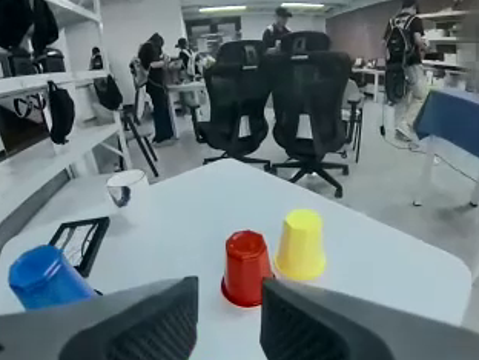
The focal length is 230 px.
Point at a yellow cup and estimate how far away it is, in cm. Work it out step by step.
Pixel: (303, 253)
Opposite edges: (281, 244), (321, 244)
Apparent size = 321 − 281 = 40 px
Actual size ≈ 5.2 cm
Depth = focal length × actual size / apparent size = 230 × 5.2 / 40 = 29.9 cm
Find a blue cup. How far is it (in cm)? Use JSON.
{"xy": [43, 279], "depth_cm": 12.8}
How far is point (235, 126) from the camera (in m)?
1.612
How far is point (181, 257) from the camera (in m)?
0.348
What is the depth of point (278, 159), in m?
2.286
